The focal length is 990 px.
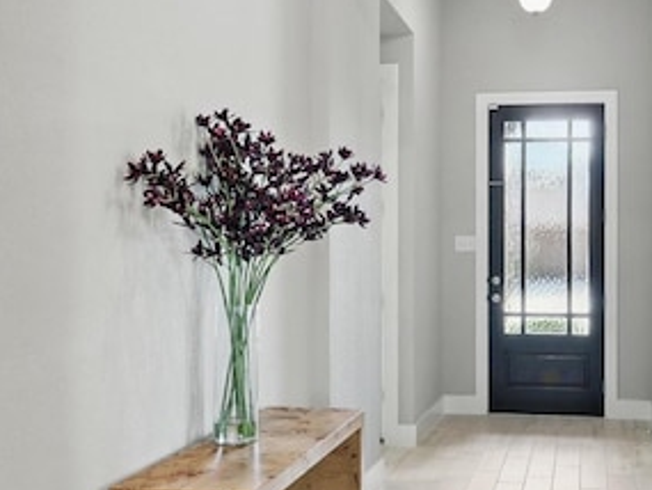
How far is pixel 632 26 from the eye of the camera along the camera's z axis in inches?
251

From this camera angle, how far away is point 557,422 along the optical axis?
20.9 feet

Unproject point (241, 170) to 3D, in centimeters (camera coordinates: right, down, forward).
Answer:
(-21, -19, 258)

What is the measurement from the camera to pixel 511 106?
6641mm

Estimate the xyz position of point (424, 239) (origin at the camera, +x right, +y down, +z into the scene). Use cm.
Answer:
(63, -4, 628)

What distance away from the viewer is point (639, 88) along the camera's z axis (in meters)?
6.38

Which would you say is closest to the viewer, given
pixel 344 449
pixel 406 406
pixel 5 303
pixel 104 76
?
pixel 5 303

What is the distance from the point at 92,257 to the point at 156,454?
1.82 feet

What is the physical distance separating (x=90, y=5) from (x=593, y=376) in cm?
513

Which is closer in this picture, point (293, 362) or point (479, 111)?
point (293, 362)

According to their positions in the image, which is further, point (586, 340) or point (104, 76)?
point (586, 340)

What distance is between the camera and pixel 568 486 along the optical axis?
475cm

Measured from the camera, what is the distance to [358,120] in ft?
13.6

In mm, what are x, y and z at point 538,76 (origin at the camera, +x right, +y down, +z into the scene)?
(1436, -1137, 6563)

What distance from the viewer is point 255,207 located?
8.21 feet

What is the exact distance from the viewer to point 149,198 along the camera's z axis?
228cm

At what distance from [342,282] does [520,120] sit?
3125mm

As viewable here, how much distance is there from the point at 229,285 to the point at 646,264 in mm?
4470

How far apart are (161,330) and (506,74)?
4671 mm

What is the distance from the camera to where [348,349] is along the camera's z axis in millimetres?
4067

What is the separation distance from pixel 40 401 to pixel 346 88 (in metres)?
2.28

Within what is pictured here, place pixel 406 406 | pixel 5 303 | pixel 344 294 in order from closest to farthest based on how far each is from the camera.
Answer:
pixel 5 303
pixel 344 294
pixel 406 406

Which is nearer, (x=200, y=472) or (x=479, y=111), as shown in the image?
(x=200, y=472)
